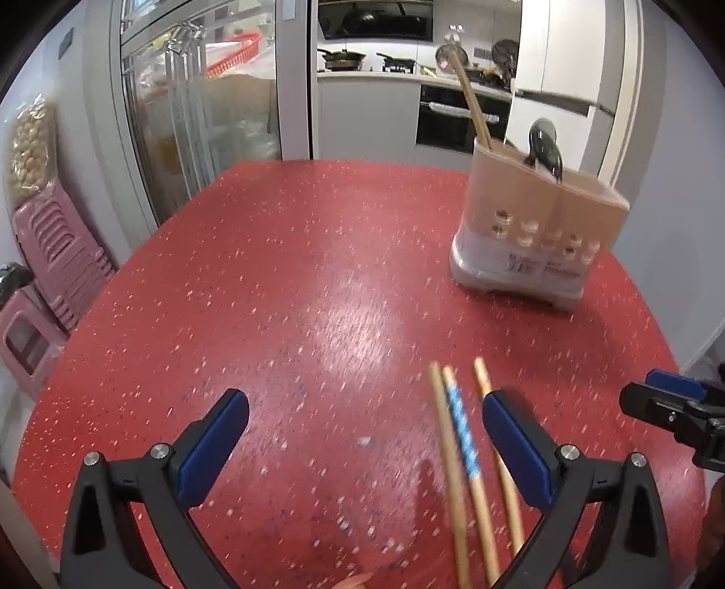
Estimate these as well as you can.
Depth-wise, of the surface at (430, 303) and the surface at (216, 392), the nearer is the surface at (216, 392).
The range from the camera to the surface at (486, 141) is 21 cm.
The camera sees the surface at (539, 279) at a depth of 23 cm.
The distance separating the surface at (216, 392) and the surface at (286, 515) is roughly 10 cm.
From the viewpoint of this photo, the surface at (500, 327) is 22 cm away.
